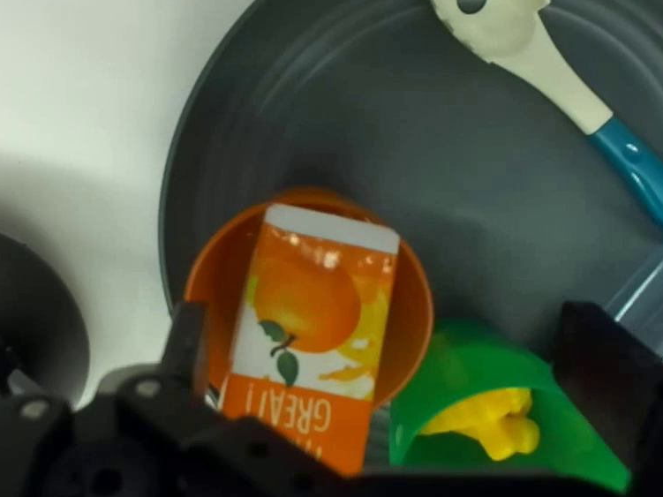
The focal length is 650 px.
Input: What's the camera depth reading for the point at 63,28?
a) 25 cm b) 38 cm
Output: a) 25 cm
Input: What's the z-distance of the point at 534,408 from the camera?
a) 28 cm b) 54 cm
Output: a) 28 cm
Input: Tell me how far into the scene the point at 311,417 sits, measured from the camera.
a) 18 cm b) 51 cm c) 10 cm d) 30 cm
Output: a) 18 cm
Input: How far back from the lens is the point at 231,142?
a) 15 cm b) 26 cm
Output: b) 26 cm
Input: depth from camera for the point at 94,3
a) 16 cm b) 25 cm
Output: b) 25 cm
Input: I'd like the distance from the camera to the point at 590,144.
a) 49 cm b) 28 cm
Output: b) 28 cm
